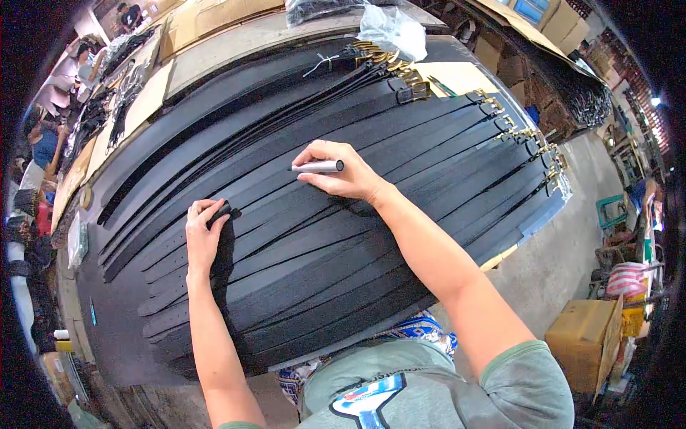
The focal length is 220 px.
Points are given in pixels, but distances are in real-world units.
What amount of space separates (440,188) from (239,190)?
375 millimetres

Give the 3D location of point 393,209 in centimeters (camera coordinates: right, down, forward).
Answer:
(6.9, -2.0, 30.1)

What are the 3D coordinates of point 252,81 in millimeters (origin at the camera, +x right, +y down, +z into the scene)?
(-230, -360, 431)

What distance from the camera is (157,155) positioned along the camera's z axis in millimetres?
393

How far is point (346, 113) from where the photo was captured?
41.2cm

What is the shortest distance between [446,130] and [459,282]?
0.327 meters

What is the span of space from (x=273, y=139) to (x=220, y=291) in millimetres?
298

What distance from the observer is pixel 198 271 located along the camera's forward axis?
0.948 ft

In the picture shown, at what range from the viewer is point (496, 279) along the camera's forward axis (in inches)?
43.80

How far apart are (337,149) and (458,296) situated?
271 millimetres

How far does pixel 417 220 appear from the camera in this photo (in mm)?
295

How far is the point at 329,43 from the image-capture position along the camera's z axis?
0.472 meters

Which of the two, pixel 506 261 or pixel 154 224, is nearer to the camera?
pixel 154 224

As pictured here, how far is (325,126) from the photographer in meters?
0.409

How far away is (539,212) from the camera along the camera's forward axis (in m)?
0.367

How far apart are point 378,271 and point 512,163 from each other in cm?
35.3

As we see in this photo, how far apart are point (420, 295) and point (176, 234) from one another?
48.6 cm

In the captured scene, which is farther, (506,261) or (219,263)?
(506,261)

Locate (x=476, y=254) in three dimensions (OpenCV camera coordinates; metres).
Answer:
(0.247, 0.055, 0.356)

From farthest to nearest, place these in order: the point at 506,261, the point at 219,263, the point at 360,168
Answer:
the point at 506,261
the point at 219,263
the point at 360,168

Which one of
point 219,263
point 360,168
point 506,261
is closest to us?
point 360,168

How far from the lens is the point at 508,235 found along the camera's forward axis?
360mm
